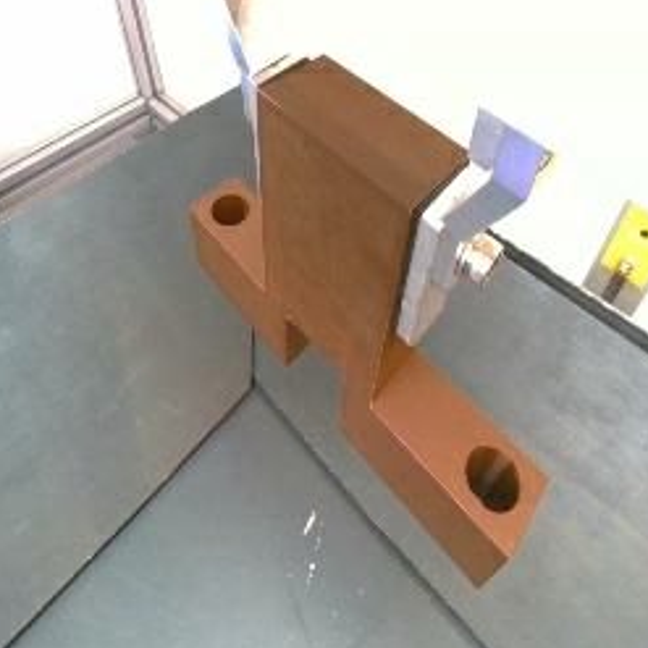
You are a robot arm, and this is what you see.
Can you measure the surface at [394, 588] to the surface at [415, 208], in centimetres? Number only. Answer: 29.5
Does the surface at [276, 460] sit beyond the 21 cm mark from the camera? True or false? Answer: true
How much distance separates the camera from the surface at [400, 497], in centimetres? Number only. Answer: 17.9
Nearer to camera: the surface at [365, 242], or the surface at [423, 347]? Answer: surface at [365, 242]
